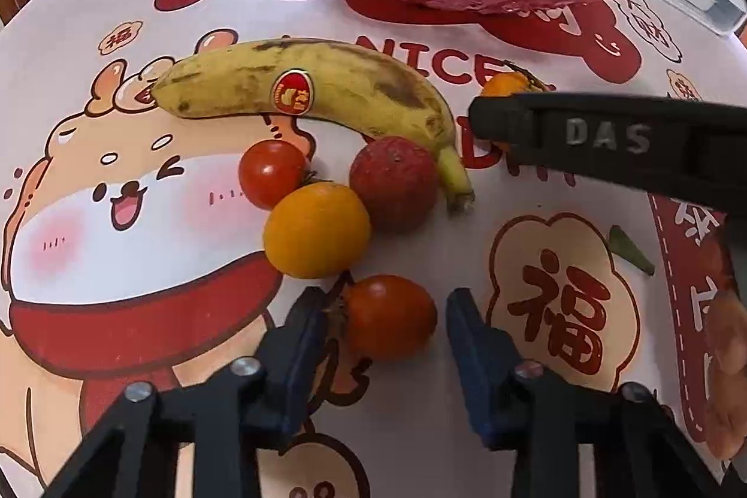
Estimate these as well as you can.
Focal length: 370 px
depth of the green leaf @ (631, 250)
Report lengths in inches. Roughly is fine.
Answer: 6 in
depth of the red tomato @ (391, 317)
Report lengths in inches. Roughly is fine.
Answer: 4 in
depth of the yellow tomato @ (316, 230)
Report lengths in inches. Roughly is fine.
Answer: 4 in
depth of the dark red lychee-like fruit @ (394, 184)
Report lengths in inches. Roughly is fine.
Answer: 5 in
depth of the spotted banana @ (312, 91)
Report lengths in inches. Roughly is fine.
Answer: 6 in
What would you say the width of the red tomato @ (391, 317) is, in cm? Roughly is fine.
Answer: 3 cm
